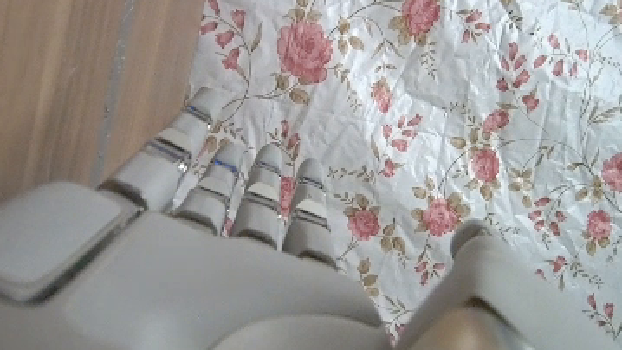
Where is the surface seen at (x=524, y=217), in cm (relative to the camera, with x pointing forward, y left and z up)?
(62.4, -33.1, -5.9)

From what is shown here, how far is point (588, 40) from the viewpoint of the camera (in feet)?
1.945

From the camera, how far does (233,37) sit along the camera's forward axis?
50.5cm

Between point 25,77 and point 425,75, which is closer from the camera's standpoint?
point 25,77

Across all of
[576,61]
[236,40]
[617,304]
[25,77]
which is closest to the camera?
[25,77]

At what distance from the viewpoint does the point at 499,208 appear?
0.614 meters

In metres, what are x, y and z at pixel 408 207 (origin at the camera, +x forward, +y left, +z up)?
(0.583, -0.142, -0.042)

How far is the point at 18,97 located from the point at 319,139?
417mm

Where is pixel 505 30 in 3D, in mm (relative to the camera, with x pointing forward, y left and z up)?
(565, -281, 196)

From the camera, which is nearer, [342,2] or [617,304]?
[342,2]

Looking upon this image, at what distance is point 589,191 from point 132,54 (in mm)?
684

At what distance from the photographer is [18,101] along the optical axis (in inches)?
6.02

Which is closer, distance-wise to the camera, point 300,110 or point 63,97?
point 63,97

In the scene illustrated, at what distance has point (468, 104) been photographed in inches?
22.86

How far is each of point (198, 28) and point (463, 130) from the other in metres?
0.404

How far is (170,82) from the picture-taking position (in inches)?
15.94

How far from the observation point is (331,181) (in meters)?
0.562

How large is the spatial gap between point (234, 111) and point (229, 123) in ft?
0.056

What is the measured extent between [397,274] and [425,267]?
4.4 centimetres

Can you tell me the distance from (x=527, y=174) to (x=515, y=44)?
0.605ft

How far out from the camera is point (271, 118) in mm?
534

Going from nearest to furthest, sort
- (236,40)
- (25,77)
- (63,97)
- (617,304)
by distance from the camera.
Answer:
(25,77)
(63,97)
(236,40)
(617,304)

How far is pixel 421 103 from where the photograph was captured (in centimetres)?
57.2
